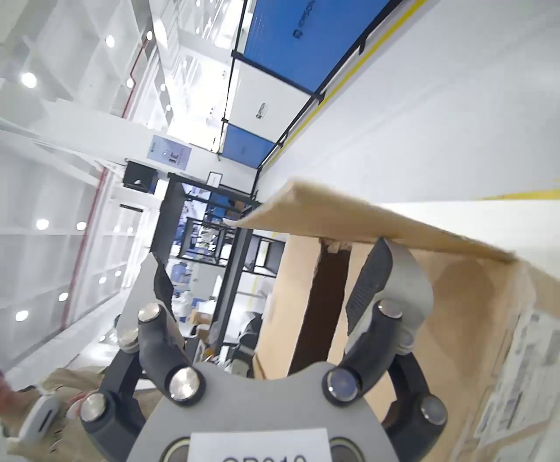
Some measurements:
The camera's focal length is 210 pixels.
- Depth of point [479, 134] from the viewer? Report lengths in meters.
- approx. 0.84 meters
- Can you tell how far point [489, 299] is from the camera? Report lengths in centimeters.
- approx. 10 centimeters
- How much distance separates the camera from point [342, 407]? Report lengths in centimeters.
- approx. 5 centimeters
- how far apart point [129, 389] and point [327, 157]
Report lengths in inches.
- approx. 84 inches
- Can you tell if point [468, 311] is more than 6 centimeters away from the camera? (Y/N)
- Y
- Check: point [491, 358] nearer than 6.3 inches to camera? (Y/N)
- Y
